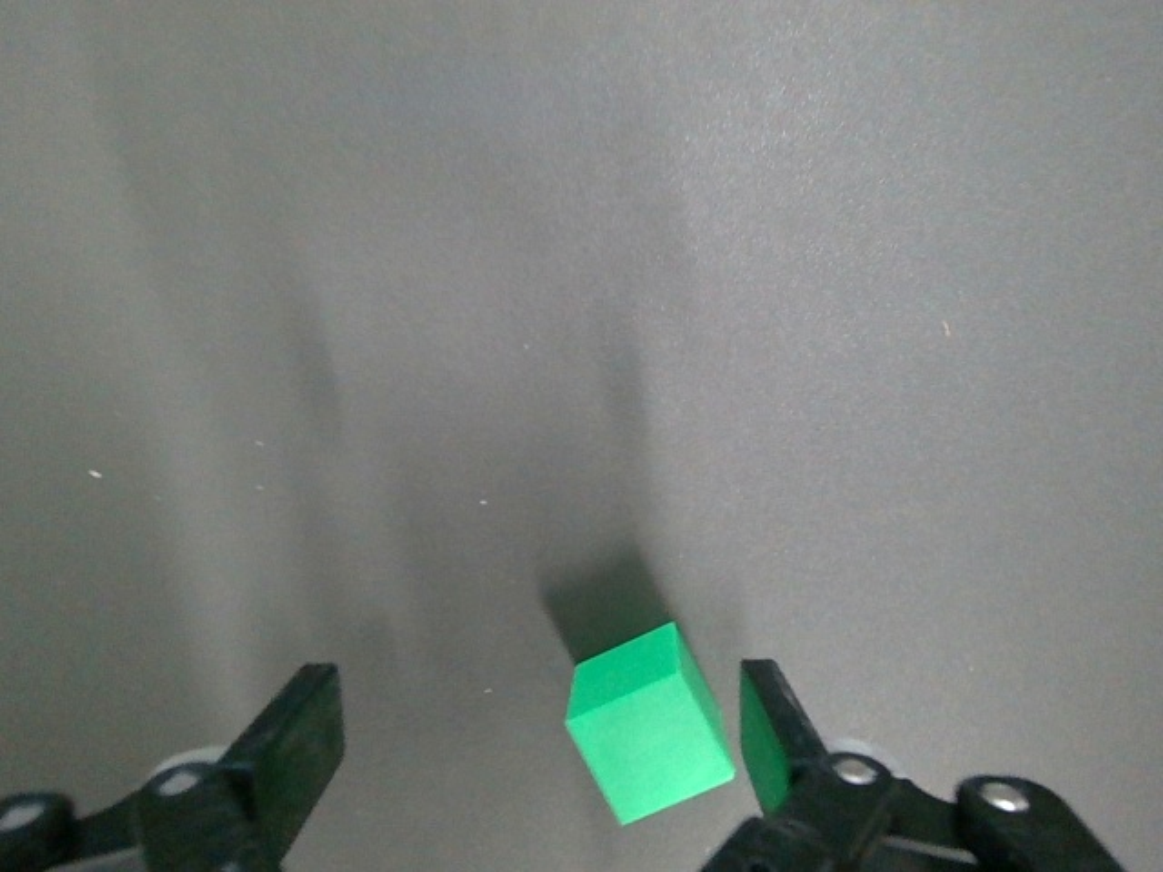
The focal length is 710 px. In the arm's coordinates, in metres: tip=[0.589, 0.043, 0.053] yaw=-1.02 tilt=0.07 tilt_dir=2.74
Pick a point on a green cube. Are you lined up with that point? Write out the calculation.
Green cube: pixel (644, 722)
Going straight down, the gripper lands at: (564, 619)
Gap right in the picture ~ 0.024 m
Gap up in the picture ~ -0.016 m
Picture right, in the arm's axes = (cos(yaw), sin(yaw)) = (cos(-1.02), sin(-1.02)) = (0.523, -0.852)
Picture up, in the arm's axes = (-sin(yaw), cos(yaw)) = (0.852, 0.523)
Move = gap right * picture right + gap up * picture up = 0.024 * (0.523, -0.852) + (-0.016) * (0.852, 0.523) = (-0.001, -0.029) m
Target = tip + move = (0.589, 0.043) + (-0.001, -0.029) = (0.588, 0.014) m
Length of the move = sqrt((-0.001)**2 + (-0.029)**2) = 0.029 m
Lined up (within 0.02 m)? 0.029 >= 0.02, so no
